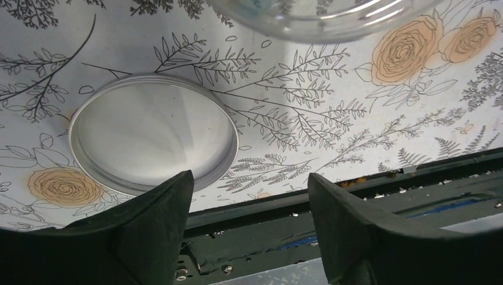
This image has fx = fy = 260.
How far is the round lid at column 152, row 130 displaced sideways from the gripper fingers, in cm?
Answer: left 5.3
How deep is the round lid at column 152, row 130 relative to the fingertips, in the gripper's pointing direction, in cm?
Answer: 1.5
